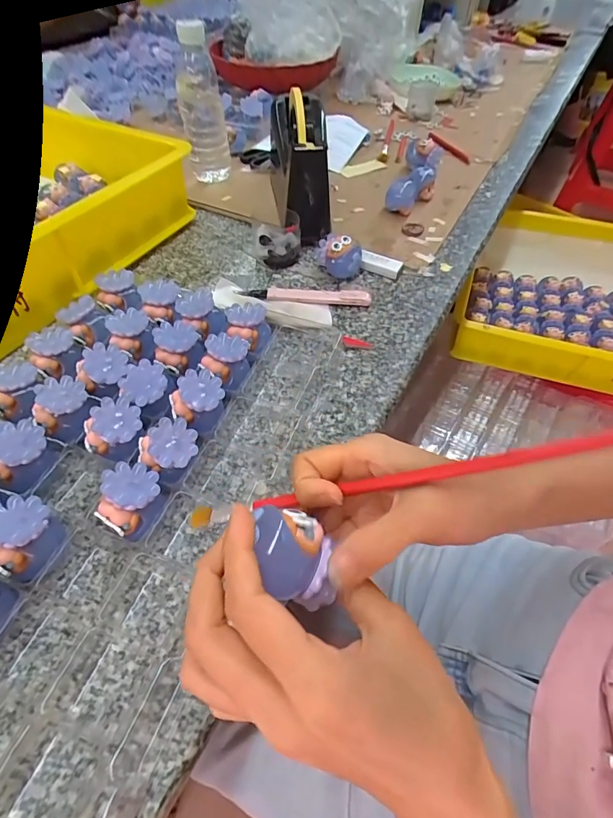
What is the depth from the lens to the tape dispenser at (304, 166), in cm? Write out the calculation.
Edges: (294, 87), (302, 246)
Real span across the view ≈ 21.0 cm
Span in pixels = √((302 - 294)² + (246 - 87)²) = 159 px
Focal length ≈ 420 px
Depth = focal length · real span / span in pixels = 420 · 21.0 / 159 = 55.5 cm
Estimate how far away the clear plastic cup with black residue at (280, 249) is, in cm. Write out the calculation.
Edges: (254, 247), (301, 247)
Real span across the view ≈ 5.8 cm
Span in pixels = 301 - 254 = 47 px
Depth = focal length · real span / span in pixels = 420 · 5.8 / 47 = 51.8 cm
